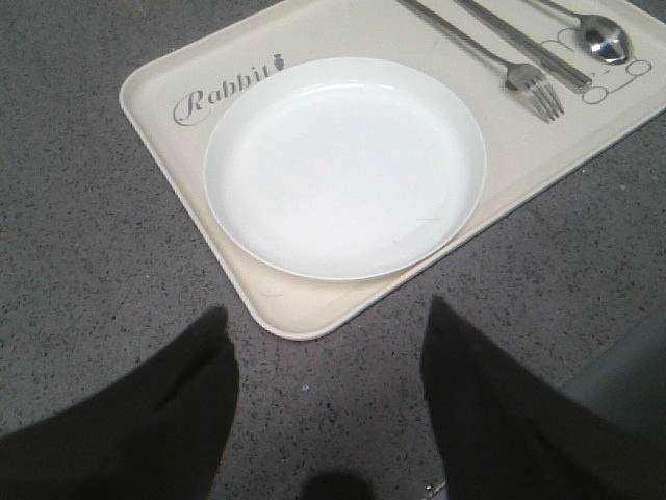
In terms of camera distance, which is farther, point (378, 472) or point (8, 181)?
point (8, 181)

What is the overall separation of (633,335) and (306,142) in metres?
0.235

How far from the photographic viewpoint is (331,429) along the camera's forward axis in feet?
0.873

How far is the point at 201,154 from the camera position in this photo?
369 millimetres

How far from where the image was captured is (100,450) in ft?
0.212

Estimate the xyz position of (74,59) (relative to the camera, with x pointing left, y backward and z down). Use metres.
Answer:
(0.221, -0.438, -0.142)

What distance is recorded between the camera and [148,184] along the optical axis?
1.184 ft

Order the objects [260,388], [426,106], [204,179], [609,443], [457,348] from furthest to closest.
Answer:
1. [426,106]
2. [204,179]
3. [260,388]
4. [457,348]
5. [609,443]

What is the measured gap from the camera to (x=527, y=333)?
28.7 centimetres

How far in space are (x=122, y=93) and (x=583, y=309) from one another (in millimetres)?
352

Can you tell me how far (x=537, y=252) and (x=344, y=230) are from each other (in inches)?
4.67

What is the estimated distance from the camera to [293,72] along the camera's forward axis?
0.383 metres

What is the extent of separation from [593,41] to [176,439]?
1.395 ft

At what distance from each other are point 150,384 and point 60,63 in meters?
0.441

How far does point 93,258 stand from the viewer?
0.331 meters

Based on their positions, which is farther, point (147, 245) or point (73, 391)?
point (147, 245)

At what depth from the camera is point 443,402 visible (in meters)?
0.107

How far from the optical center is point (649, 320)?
0.939 ft

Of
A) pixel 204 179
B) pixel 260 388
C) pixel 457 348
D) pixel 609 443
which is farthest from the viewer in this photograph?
pixel 204 179

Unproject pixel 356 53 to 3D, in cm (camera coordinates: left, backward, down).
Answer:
(-1.8, -41.6, -14.1)

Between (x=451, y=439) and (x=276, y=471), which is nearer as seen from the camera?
(x=451, y=439)

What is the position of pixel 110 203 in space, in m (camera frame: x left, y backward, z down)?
(0.154, -0.354, -0.016)

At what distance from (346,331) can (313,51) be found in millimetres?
242
